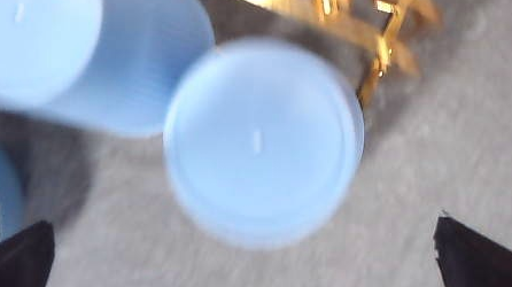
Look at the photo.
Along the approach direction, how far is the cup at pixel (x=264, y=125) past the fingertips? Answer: 3.3 centimeters.
